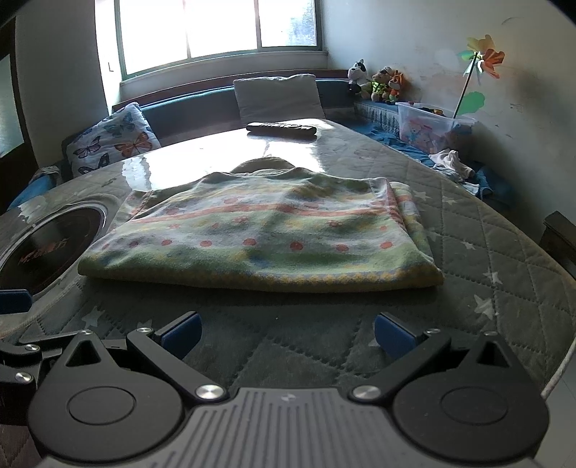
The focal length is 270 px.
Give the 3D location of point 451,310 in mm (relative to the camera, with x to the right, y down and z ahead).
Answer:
(118, 44, 164)

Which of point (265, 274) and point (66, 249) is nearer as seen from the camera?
point (265, 274)

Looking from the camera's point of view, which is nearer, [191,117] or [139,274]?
[139,274]

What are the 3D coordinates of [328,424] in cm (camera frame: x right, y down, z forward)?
(0.8, 3.6, 4.7)

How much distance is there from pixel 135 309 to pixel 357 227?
19.4cm

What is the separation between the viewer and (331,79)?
178.1cm

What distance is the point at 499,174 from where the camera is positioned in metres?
1.06

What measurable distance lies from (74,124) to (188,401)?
229.0cm

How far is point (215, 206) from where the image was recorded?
0.25 metres

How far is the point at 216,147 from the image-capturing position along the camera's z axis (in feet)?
1.62

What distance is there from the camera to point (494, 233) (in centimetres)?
23.0

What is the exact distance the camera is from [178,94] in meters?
1.82

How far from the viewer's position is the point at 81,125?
1408mm

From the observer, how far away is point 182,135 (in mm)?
1651

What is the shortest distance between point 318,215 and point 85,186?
50.6cm

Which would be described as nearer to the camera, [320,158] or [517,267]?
[517,267]

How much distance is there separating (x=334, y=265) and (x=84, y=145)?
184.4 centimetres
